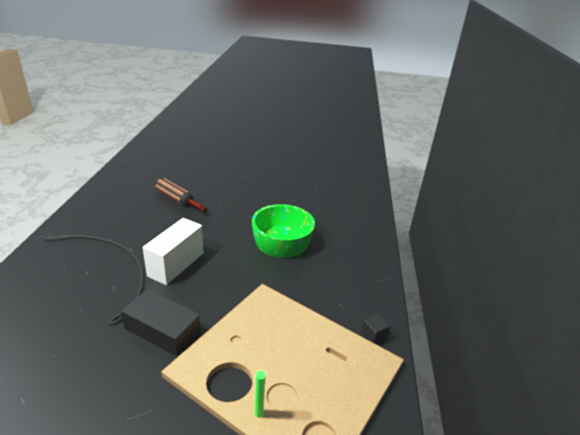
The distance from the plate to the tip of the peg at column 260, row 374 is 5.8 cm.
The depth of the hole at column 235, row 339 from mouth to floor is 0.3 cm.
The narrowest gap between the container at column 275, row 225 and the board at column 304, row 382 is 6.5 cm.
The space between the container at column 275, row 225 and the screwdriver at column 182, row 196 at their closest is 8.9 cm.
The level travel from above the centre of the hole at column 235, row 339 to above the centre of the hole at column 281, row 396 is 8.6 cm.
